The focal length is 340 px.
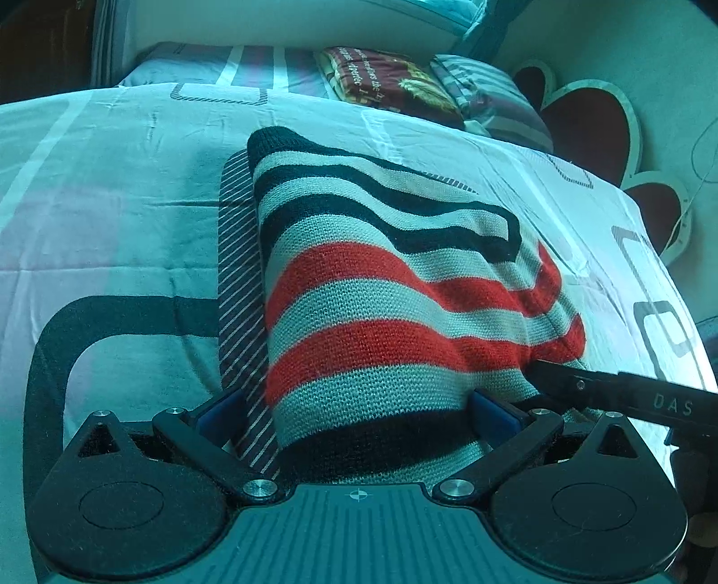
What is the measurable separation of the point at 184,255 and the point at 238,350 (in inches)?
2.57

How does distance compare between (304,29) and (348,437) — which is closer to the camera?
(348,437)

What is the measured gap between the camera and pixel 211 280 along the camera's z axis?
16.5 centimetres

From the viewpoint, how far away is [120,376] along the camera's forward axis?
0.120 metres

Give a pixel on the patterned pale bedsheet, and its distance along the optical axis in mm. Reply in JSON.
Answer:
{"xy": [112, 216], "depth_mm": 157}

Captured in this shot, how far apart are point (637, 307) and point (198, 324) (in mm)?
487

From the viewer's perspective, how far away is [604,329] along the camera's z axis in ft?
0.910

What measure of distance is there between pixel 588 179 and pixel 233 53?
144.2 cm

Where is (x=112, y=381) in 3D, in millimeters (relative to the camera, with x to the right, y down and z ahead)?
(-110, 31, 117)

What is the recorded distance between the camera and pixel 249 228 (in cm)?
19.0

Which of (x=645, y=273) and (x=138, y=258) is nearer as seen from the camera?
(x=138, y=258)

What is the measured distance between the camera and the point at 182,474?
60mm

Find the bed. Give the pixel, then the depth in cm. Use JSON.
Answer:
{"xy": [112, 189], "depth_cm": 16.7}

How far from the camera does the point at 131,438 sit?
0.233 ft

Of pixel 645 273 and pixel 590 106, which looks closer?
pixel 645 273

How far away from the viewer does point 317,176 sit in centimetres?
15.2

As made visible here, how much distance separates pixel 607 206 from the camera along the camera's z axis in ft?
1.531

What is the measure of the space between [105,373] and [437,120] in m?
1.248

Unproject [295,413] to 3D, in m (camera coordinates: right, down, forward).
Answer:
(-0.021, 0.032, 0.103)
